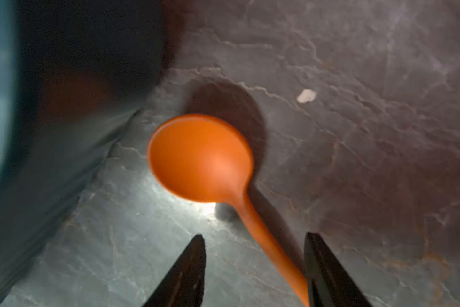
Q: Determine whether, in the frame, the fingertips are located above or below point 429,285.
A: Above
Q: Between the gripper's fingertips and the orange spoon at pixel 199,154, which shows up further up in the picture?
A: The orange spoon at pixel 199,154
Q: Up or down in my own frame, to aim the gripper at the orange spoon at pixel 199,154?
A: Up
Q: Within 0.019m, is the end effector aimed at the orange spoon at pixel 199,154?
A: Nope
